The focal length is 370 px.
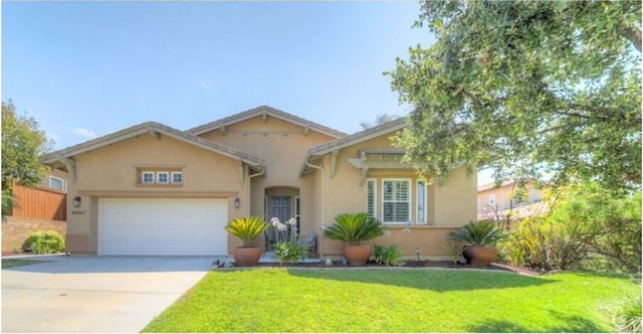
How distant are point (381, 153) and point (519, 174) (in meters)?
5.57

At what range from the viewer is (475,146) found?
648 centimetres

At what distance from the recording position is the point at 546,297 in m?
7.79

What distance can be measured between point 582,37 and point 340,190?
9.69m

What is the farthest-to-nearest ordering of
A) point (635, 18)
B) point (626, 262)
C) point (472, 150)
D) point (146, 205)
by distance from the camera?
point (146, 205) → point (626, 262) → point (472, 150) → point (635, 18)

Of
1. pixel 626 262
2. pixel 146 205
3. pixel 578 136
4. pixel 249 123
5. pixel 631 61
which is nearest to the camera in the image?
pixel 631 61

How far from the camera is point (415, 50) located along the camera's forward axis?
5.89m

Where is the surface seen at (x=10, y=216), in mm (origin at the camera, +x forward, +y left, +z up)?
(16562, 14022, -2243)

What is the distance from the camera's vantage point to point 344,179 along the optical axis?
42.9 feet

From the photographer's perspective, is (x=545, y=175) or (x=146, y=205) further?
(x=146, y=205)

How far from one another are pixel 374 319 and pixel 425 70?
4071 mm

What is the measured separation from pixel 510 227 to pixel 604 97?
35.3 ft

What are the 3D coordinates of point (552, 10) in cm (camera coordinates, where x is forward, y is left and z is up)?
(380, -239, 162)

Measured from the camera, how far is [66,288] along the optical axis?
8.14m

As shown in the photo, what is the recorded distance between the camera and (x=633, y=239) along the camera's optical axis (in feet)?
36.1

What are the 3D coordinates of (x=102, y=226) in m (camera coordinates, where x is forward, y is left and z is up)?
(14.38, 8.55, -2.34)

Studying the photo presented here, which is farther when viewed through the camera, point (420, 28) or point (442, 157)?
point (442, 157)

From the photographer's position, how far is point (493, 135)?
236 inches

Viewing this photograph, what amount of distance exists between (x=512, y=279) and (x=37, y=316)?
33.9ft

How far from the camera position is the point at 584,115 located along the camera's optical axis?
523cm

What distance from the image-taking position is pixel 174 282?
8.86m

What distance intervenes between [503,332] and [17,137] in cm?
2154

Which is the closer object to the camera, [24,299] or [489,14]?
[489,14]
